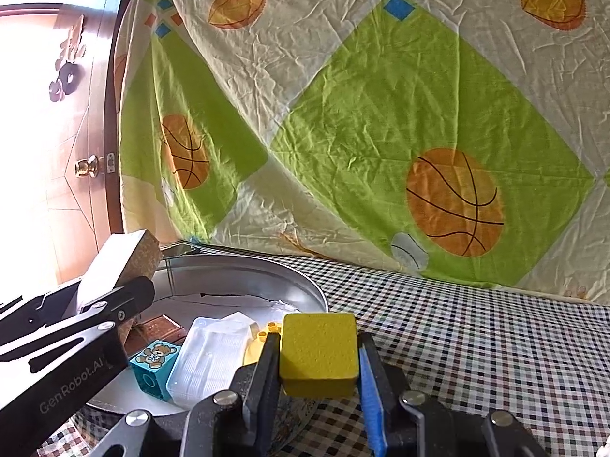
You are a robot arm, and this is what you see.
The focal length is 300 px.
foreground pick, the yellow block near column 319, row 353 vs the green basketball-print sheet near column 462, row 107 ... the yellow block
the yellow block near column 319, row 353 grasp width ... 0.028m
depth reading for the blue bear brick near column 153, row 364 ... 0.196m
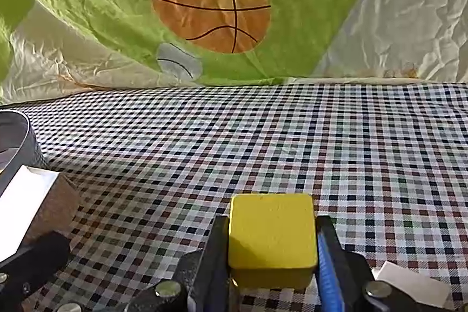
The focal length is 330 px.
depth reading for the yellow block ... 0.105m
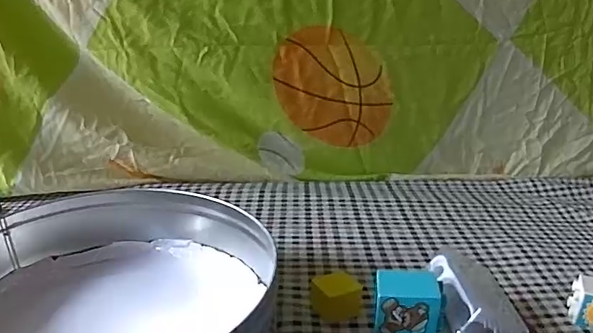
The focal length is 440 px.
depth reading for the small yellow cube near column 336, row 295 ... 0.307m
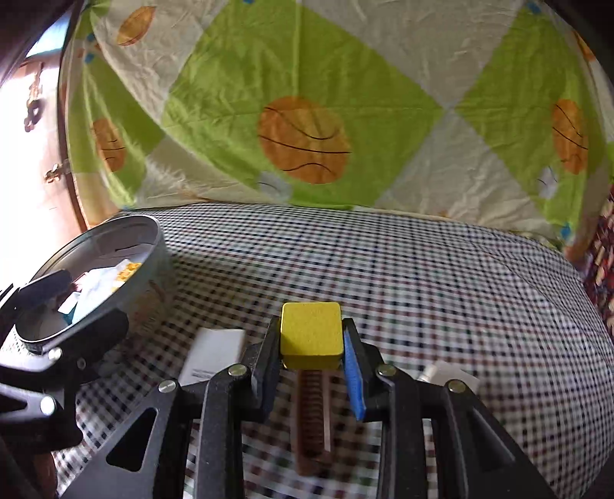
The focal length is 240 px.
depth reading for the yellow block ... 0.104m
